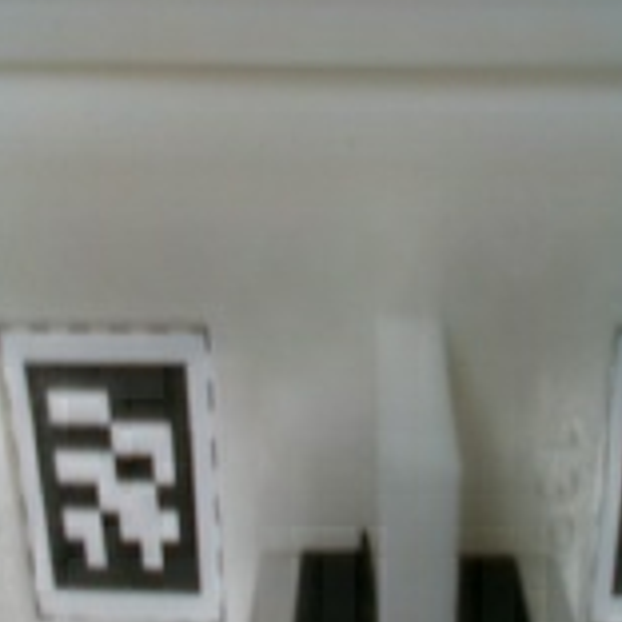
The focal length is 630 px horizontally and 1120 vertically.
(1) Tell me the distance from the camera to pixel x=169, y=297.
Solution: 75 millimetres
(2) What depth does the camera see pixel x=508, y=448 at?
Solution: 77 millimetres
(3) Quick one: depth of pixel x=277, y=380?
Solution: 77 millimetres
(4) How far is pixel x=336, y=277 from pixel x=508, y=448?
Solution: 25 millimetres
